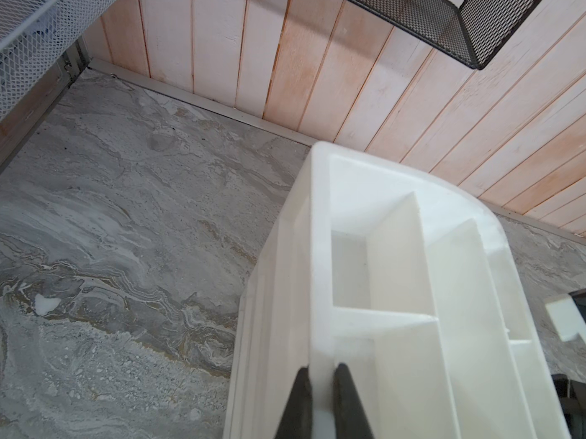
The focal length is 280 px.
Input: whats the distance gripper tips -> the white organizer at x=328, y=310
(Unit: cm) Return JSON.
Output: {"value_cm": 2}
